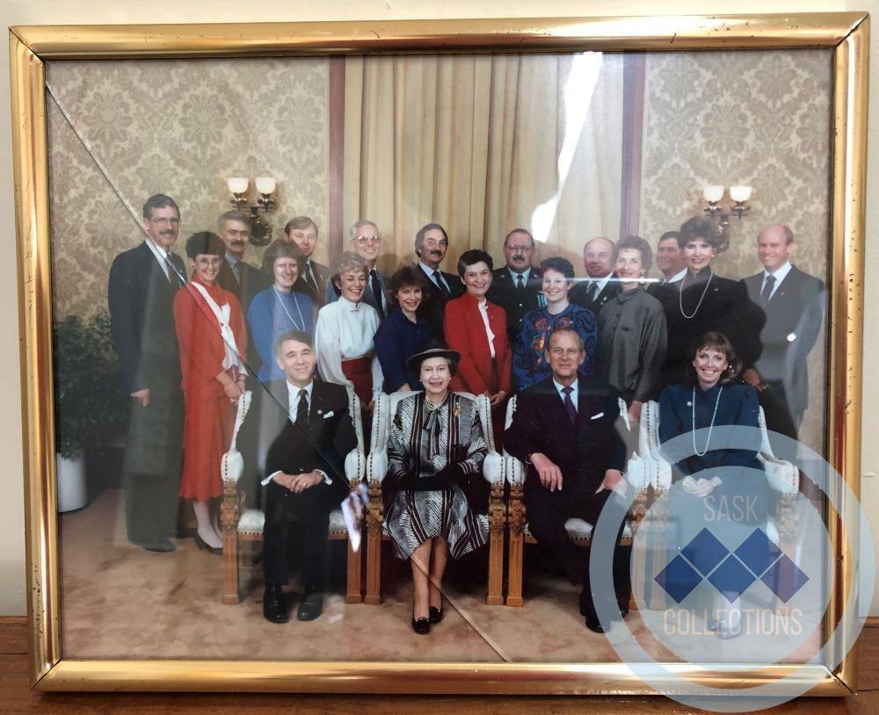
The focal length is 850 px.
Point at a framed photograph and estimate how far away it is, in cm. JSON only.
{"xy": [453, 221], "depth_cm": 27.0}
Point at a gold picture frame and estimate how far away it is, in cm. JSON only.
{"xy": [360, 43], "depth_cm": 26.6}
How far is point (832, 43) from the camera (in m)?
0.264
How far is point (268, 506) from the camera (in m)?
0.279
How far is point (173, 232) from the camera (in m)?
0.275
